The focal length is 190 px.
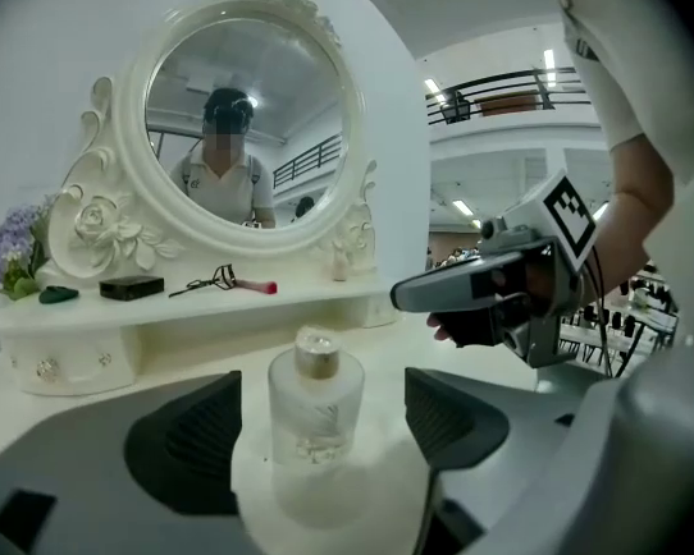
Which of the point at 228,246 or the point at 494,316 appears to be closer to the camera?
the point at 494,316

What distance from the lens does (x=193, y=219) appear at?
0.721 ft

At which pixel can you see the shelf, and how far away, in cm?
(169,307), 14.8 cm

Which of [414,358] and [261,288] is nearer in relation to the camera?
[261,288]

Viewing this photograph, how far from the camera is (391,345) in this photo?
0.34 m

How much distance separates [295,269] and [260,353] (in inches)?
6.97

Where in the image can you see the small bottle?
[316, 408]

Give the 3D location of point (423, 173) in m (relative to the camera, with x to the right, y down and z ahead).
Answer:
(0.341, -0.453, 0.771)

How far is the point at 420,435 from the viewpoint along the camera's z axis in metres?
0.07

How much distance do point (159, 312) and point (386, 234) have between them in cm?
58.5

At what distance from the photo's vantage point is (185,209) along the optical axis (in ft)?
0.68

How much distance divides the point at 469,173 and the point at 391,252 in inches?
110.26

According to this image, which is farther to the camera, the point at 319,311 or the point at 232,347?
the point at 319,311

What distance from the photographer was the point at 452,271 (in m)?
0.14

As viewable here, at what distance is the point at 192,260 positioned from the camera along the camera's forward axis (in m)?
0.24

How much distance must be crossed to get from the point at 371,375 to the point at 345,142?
527 millimetres

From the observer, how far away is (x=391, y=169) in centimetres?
57.8

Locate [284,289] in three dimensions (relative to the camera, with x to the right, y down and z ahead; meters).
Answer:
(-0.096, 0.019, 0.287)

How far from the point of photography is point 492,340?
0.506 feet
